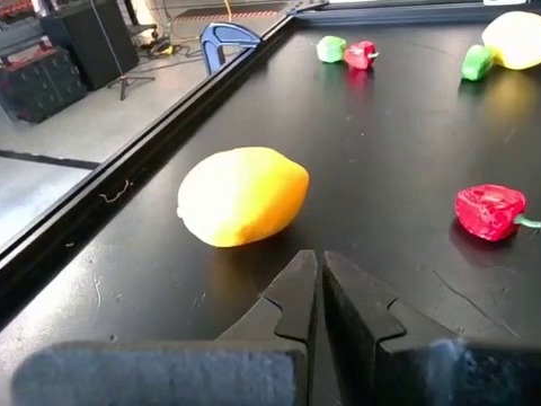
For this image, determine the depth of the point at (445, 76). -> 37.3cm
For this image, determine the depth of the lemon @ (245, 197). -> 20.4cm
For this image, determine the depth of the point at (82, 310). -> 21.7cm
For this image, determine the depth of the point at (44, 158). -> 227.3cm
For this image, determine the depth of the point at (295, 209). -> 22.6cm
